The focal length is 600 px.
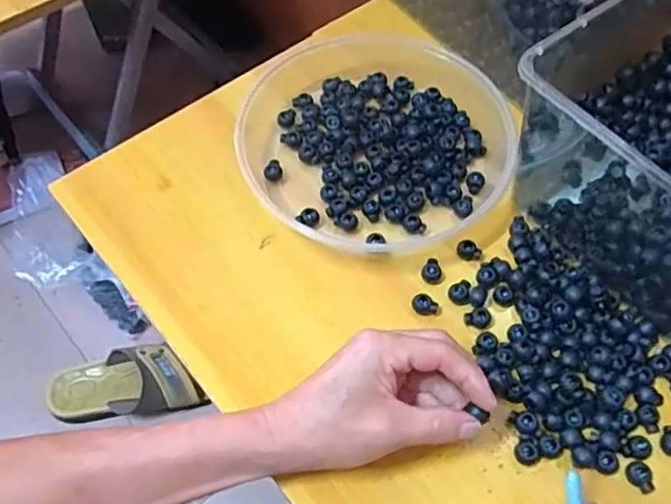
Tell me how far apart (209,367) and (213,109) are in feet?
0.793

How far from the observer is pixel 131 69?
1015 mm

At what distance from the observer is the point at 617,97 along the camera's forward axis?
1.620 feet

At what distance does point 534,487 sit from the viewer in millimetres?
393

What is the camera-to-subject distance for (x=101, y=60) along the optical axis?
136.9cm

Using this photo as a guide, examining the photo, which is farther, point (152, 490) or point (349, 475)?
point (349, 475)

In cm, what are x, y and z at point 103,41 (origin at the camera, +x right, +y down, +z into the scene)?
(-51.3, -46.4, 133.6)

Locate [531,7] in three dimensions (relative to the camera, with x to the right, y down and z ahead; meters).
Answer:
(0.160, -0.199, 0.487)

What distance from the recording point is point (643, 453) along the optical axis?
0.396m

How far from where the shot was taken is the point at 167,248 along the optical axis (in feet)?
1.599

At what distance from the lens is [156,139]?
54.2 cm

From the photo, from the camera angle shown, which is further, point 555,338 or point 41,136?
point 41,136

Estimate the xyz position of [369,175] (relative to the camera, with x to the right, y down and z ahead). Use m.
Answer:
(0.029, -0.065, 0.510)

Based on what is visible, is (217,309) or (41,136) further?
(41,136)

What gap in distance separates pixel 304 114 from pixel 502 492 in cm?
35.0

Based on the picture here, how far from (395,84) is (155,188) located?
24.0 cm

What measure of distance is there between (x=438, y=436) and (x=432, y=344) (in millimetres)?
54

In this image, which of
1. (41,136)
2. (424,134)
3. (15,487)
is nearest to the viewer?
(15,487)

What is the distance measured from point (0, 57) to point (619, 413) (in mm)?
1298

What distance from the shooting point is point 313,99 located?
0.554 meters

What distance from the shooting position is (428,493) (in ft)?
1.279

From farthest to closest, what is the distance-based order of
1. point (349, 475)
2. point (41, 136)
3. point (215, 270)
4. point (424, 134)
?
point (41, 136) > point (424, 134) > point (215, 270) > point (349, 475)

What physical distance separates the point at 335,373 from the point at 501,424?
0.456 ft
